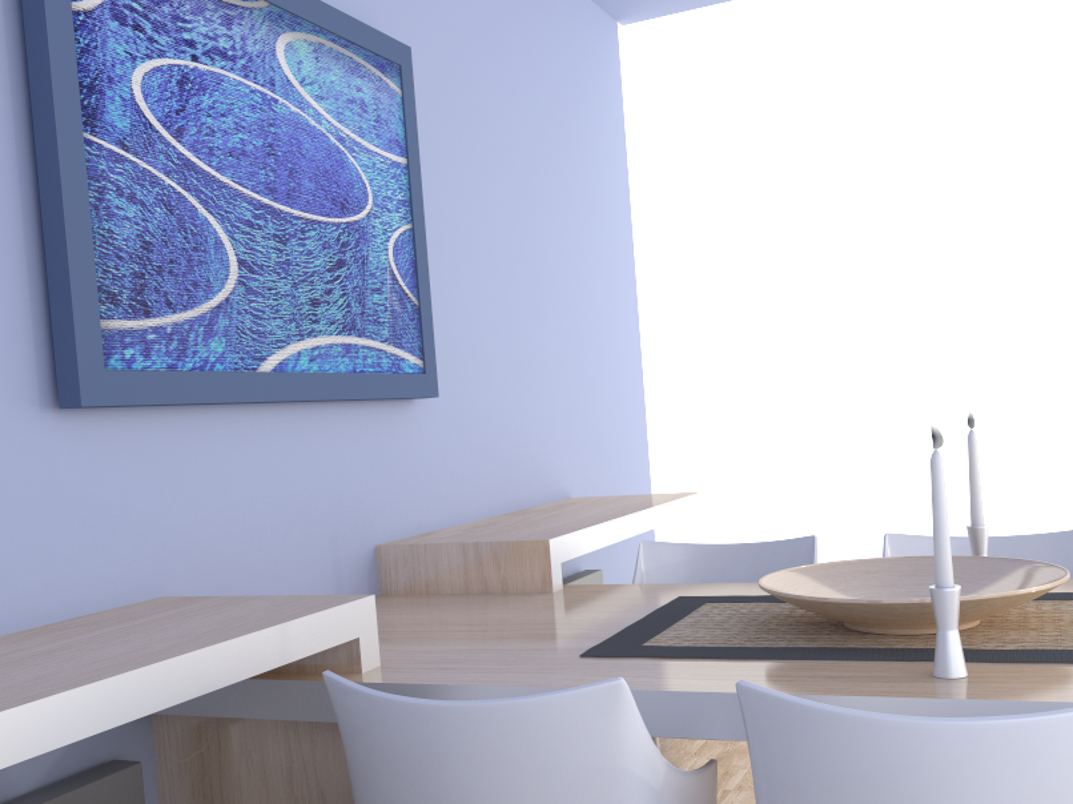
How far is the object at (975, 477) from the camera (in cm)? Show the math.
Opposite edges: (973, 416), (975, 556)
True span ≈ 27.3 cm
Apparent span = √((975 − 973)² + (556 − 416)²) = 140 px
Focal length ≈ 1180 px
Depth = focal length × true span ÷ apparent span = 1180 × 27.3 ÷ 140 = 230.1 cm
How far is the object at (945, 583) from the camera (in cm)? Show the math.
Opposite edges: (936, 427), (947, 680)
True span ≈ 34.6 cm
Apparent span = √((947 − 936)² + (680 − 427)²) = 253 px
Depth = focal length × true span ÷ apparent span = 1180 × 34.6 ÷ 253 = 161.4 cm
